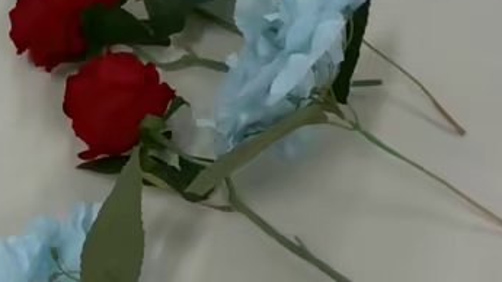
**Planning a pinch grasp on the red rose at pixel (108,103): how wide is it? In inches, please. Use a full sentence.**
Width-wise, the red rose at pixel (108,103) comes in at 2.8 inches.

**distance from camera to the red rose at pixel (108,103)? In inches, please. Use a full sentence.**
The red rose at pixel (108,103) lies at roughly 15.3 inches from the camera.

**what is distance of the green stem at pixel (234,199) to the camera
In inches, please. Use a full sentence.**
The green stem at pixel (234,199) is at a depth of 16.8 inches.

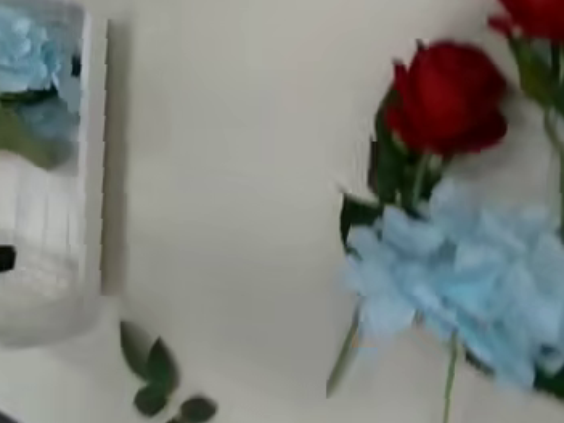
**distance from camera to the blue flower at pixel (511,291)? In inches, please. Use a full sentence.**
The blue flower at pixel (511,291) lies at roughly 13.6 inches from the camera.

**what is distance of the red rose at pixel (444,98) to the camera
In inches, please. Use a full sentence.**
The red rose at pixel (444,98) is at a depth of 15.5 inches.

